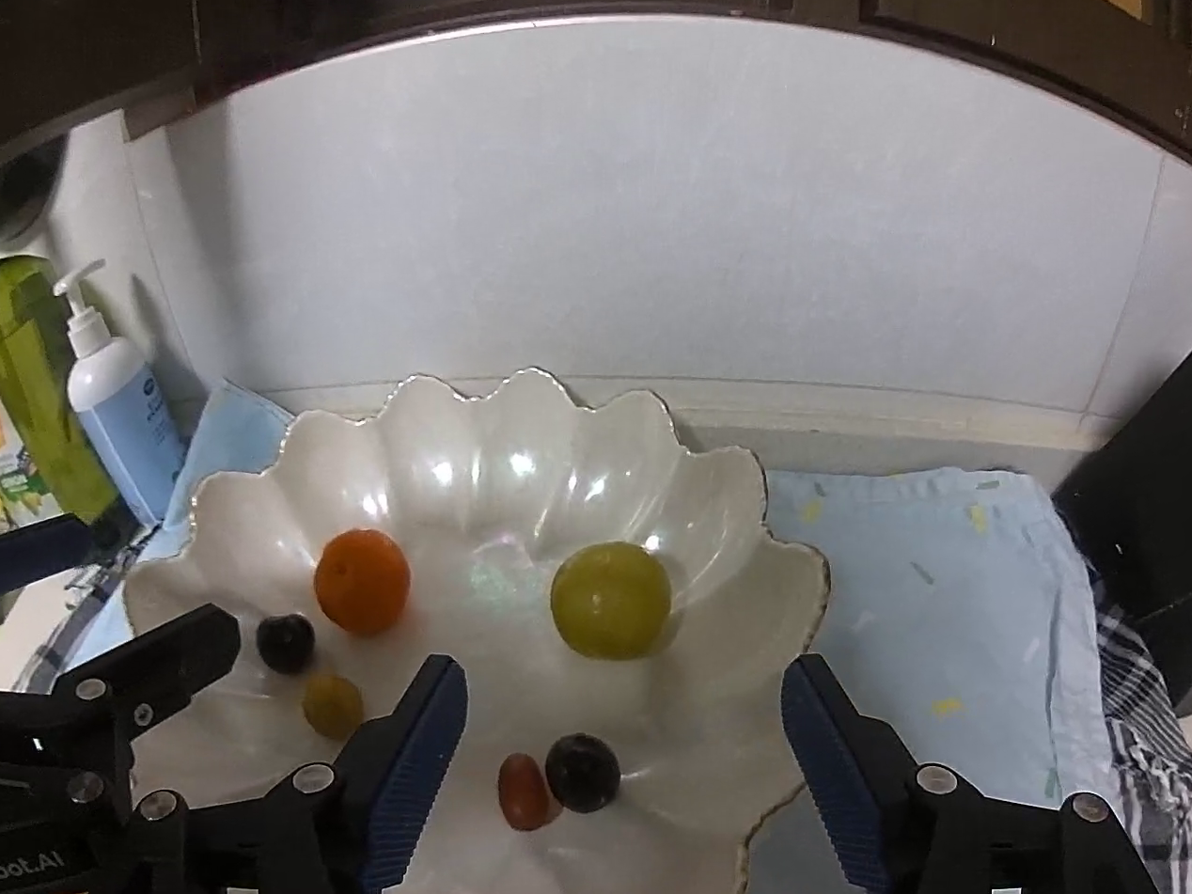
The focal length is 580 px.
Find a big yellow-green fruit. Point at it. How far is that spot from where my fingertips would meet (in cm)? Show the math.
Where the fingertips would meet: pixel (629, 664), depth ~ 12.9 cm
Big yellow-green fruit: pixel (612, 599), depth ~ 21.3 cm
Forward = object depth - fingertip depth = 21.3 - 12.9 = 8.4 cm
Right of the fingertips ~ -0.6 cm
Down from the fingertips ~ -0.2 cm
Total distance = sqrt(forward**2 + right**2 + down**2) = sqrt(8.4**2 + (-0.6)**2 + (-0.2)**2) = 8.4 cm
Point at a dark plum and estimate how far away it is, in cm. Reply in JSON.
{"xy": [285, 641], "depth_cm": 21.8}
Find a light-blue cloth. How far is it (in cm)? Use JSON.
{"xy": [927, 573], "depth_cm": 25.8}
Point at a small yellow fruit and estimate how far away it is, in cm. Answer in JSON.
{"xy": [332, 705], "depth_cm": 19.7}
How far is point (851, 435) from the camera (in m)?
0.302
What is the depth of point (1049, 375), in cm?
27.8
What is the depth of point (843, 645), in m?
0.239
